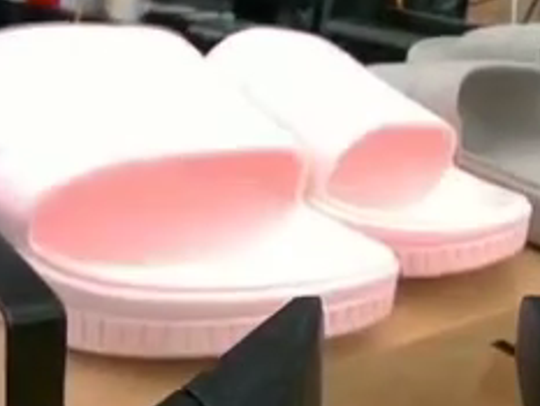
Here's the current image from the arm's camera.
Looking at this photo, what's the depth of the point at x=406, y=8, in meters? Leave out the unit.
1.251

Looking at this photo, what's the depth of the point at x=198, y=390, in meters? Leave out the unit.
0.075

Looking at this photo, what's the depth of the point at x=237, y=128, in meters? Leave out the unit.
0.211

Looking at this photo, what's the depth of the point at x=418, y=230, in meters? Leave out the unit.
0.224

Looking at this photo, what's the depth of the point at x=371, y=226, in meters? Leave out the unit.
0.221

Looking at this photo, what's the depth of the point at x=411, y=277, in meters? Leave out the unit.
0.246

